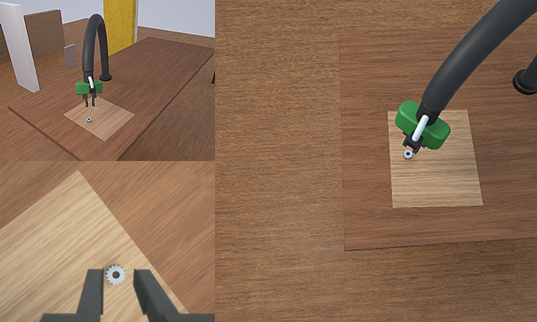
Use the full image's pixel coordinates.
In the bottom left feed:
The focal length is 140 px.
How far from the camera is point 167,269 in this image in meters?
0.219

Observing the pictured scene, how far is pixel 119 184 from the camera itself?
0.210 m

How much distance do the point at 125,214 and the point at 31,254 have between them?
5.96 inches

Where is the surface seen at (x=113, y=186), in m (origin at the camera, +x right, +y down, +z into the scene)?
(0.009, -0.083, 0.210)

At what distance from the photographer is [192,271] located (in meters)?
0.221

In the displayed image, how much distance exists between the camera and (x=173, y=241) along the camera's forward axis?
0.218 m

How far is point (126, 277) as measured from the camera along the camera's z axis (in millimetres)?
215

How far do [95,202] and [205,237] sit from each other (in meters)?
0.181

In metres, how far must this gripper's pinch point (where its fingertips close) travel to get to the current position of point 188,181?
0.205

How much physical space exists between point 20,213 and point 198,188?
27.3 cm

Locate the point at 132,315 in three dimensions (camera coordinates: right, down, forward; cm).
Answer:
(3.9, 11.6, 21.8)

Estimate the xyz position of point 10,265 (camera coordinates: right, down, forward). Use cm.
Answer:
(-14.3, 3.5, 20.5)

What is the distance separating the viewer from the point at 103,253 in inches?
8.34

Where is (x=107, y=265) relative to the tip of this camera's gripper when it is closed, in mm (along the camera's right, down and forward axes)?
(-8, 12, 115)

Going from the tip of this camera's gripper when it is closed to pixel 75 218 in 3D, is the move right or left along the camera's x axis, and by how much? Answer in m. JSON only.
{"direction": "left", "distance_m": 0.055}

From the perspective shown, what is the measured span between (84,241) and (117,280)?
7.5cm

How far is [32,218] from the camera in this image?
0.204 metres

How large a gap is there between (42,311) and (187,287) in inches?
8.93

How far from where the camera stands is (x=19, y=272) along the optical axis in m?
0.206

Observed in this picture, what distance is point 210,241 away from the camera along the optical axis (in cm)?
22.1

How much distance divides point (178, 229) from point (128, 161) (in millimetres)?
130
